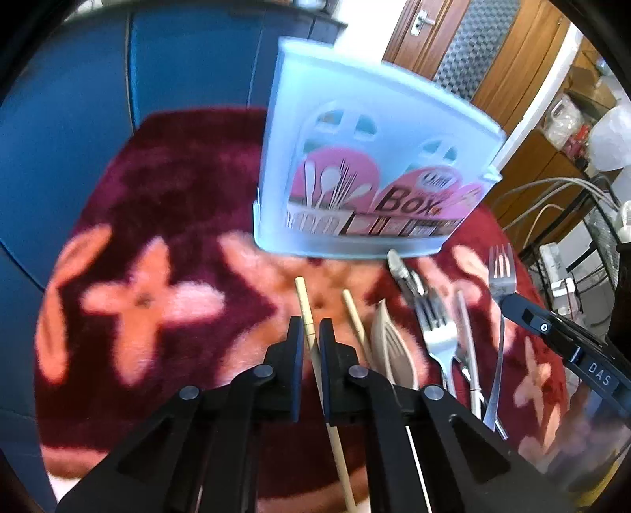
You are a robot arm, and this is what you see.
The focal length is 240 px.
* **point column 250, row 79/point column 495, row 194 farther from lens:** point column 495, row 194
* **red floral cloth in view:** yes
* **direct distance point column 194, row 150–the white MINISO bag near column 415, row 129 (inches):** not visible
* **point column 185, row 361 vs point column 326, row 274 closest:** point column 185, row 361
